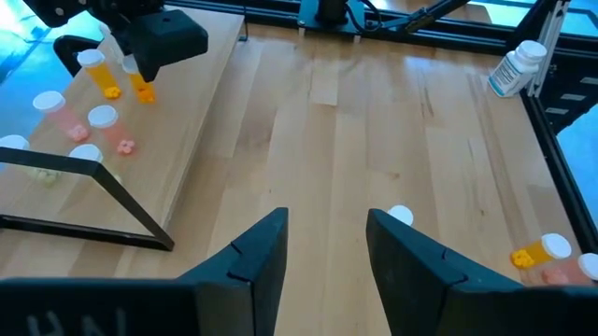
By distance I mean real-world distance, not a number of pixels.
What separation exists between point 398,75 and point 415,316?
53.5 cm

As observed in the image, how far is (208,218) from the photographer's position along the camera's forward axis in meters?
0.38

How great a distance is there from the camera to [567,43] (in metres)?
0.59

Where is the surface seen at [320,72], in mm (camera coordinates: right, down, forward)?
(34, -173, 530)

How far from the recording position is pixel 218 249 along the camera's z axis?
0.36 meters

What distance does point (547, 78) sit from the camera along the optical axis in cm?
60.5

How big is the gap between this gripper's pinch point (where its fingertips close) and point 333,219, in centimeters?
28.3

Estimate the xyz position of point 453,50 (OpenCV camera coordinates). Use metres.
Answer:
(0.301, -0.237, 0.592)

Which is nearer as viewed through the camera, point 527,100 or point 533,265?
point 533,265

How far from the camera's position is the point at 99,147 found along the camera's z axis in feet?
1.19

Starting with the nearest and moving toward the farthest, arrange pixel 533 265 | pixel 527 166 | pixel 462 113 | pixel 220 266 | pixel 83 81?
pixel 220 266 → pixel 533 265 → pixel 83 81 → pixel 527 166 → pixel 462 113

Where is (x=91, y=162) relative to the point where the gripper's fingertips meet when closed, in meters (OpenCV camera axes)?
(-0.151, -0.024, 0.091)

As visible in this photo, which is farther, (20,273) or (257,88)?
(257,88)

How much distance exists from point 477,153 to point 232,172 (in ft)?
1.21

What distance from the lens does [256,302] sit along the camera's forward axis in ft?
0.20

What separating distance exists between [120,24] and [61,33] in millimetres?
301

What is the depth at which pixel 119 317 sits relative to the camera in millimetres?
36

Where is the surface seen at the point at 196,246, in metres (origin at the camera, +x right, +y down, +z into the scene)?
(-0.123, 0.090, 0.355)

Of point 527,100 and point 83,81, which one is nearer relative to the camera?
point 83,81

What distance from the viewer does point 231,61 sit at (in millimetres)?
528

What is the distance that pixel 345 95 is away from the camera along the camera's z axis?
505 millimetres

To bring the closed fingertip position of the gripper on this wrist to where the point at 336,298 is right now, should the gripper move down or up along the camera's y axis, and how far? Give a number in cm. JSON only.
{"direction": "down", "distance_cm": 12.4}

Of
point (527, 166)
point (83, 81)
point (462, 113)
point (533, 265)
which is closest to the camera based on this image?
point (533, 265)

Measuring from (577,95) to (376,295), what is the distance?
25.57 inches

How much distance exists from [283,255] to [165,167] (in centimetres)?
30.8

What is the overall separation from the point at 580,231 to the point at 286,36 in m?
0.55

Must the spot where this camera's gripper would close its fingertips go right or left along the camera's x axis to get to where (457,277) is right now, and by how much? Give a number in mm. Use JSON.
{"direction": "right", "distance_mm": 21}
